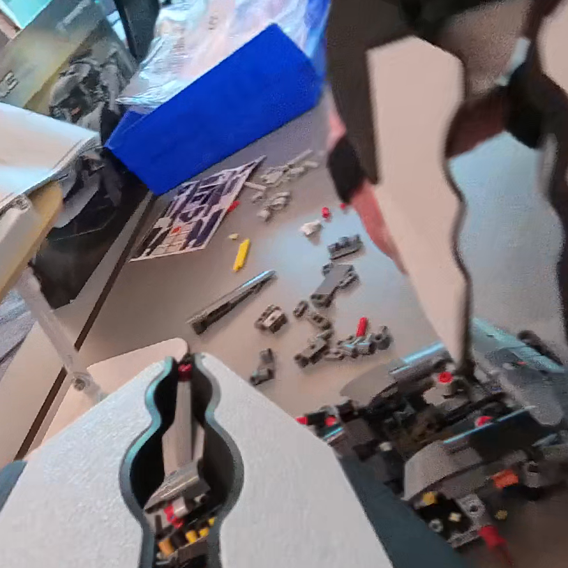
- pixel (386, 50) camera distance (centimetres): 19.3
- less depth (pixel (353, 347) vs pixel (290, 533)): pixel (290, 533)
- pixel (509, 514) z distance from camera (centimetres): 22.7
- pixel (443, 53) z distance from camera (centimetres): 19.0
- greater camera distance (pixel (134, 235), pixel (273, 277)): pixel (134, 235)
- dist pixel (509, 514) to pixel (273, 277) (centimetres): 28.5
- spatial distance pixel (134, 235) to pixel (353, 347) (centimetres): 50.0
